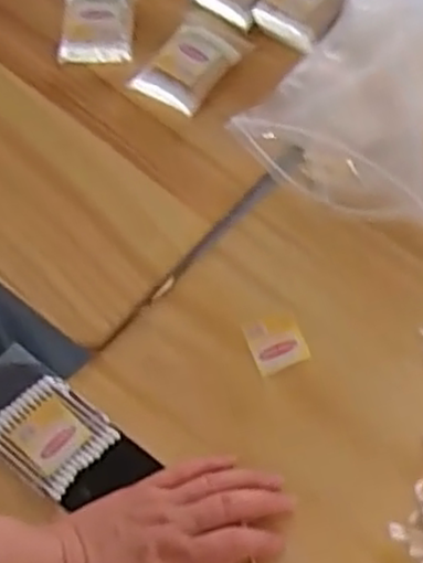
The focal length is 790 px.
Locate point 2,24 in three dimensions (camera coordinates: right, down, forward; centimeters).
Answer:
(-17.0, -21.4, 70.2)

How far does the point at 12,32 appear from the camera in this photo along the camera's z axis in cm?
69.7

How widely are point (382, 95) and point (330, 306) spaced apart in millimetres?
164

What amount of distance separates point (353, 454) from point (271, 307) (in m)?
0.122

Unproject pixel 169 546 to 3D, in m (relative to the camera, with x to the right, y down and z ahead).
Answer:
(-0.023, 0.157, 0.468)

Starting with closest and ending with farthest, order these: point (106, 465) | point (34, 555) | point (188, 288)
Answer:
1. point (34, 555)
2. point (106, 465)
3. point (188, 288)

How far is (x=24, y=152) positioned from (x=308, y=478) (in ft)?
1.098

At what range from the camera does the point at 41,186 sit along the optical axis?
62.9 centimetres

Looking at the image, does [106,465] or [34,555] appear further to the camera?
[106,465]

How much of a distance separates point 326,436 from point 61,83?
1.189 feet

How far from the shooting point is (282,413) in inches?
21.19

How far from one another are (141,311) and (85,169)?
0.129 m

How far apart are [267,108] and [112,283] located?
0.173 meters

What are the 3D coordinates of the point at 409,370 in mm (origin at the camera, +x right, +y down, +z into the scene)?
(140, 63, 541)

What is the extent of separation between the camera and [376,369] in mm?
545

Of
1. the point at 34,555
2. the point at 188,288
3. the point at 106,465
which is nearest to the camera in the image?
the point at 34,555

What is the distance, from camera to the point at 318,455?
522mm

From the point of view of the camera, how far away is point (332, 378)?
547mm

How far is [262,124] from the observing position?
578 millimetres

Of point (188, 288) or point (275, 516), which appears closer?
point (275, 516)

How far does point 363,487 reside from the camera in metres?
0.506

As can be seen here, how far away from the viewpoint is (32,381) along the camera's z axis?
0.567 meters

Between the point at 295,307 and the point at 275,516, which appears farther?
the point at 295,307
